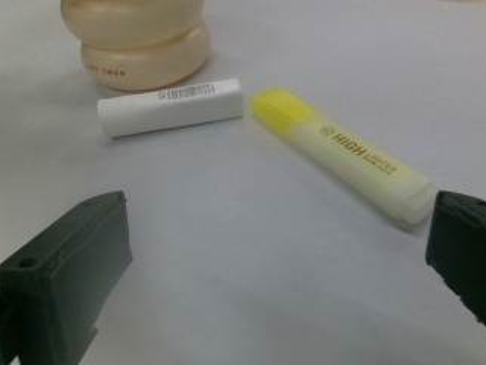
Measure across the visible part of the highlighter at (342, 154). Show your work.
Real size ≈ 2.2 cm
Endpoints: (333, 170), (355, 134)
Apparent size = √((355 − 333)² + (170 − 134)²) = 42 px
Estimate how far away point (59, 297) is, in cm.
6.1
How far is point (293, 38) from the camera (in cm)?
29.4
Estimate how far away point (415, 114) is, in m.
0.202
